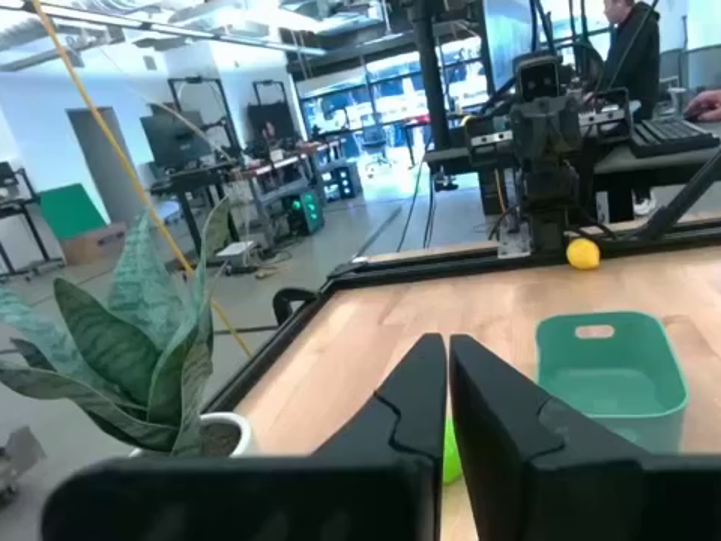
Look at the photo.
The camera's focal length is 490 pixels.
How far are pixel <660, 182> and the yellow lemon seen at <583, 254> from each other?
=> 0.455 metres
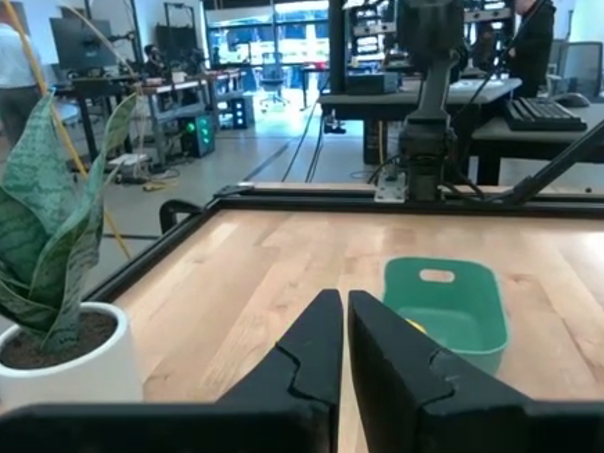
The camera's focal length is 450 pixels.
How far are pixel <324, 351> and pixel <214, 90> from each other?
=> 4.985 metres
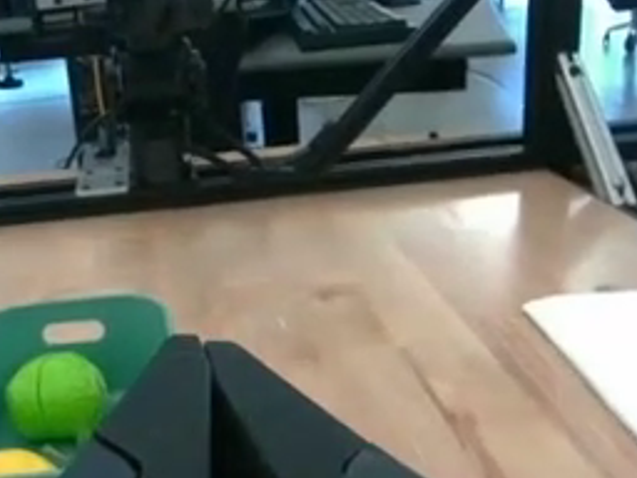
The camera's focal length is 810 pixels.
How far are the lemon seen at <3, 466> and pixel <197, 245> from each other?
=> 0.350 metres
